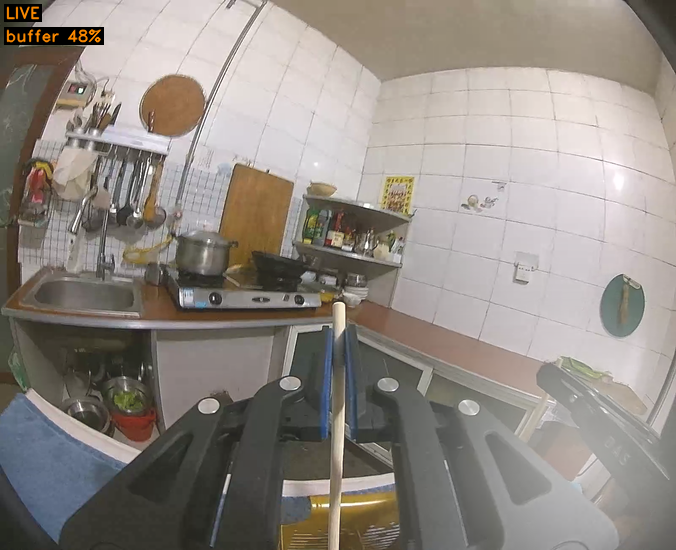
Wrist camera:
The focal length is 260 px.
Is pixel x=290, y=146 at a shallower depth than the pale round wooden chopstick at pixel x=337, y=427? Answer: No
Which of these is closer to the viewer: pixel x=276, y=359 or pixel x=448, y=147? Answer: Pixel x=276, y=359
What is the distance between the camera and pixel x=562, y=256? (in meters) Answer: 1.05m
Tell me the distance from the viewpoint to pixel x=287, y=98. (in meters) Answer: 1.43m
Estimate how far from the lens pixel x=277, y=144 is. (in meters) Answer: 1.49m
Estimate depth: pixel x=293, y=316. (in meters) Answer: 1.15m
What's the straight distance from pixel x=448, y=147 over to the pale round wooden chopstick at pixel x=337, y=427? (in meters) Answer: 1.90m
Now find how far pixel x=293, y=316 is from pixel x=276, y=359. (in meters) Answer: 0.23m
